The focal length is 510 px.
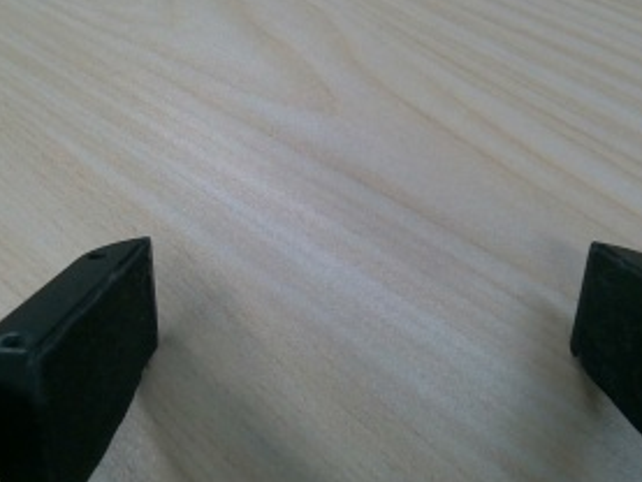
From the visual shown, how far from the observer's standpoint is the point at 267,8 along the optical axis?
14.6cm

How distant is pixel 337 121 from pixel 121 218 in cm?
5.7

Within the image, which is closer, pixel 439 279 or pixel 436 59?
pixel 439 279

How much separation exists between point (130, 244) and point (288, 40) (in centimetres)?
8.4

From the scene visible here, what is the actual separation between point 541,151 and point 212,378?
0.309 feet

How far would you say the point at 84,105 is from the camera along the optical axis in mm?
129

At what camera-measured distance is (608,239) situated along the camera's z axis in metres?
0.12

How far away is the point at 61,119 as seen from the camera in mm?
127

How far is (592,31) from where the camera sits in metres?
0.14

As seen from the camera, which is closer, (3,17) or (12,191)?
(12,191)

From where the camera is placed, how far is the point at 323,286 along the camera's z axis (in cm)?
10.8

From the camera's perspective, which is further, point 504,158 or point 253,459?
point 504,158

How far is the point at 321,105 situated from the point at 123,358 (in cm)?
8.1

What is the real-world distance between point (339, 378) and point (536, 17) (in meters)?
0.12

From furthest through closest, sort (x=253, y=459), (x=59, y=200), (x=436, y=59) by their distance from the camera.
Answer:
1. (x=436, y=59)
2. (x=59, y=200)
3. (x=253, y=459)

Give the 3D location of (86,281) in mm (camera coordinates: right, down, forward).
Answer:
(-33, 6, 70)

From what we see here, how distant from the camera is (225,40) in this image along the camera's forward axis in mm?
140

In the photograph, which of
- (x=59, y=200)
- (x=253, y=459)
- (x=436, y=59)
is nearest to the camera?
(x=253, y=459)

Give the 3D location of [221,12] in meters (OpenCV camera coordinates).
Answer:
(-0.029, -0.067, 0.145)

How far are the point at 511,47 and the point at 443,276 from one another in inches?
2.96

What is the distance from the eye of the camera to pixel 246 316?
0.10m

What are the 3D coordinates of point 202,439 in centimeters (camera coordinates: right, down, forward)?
(-2.2, 3.7, 9.4)

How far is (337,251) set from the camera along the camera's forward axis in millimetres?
112
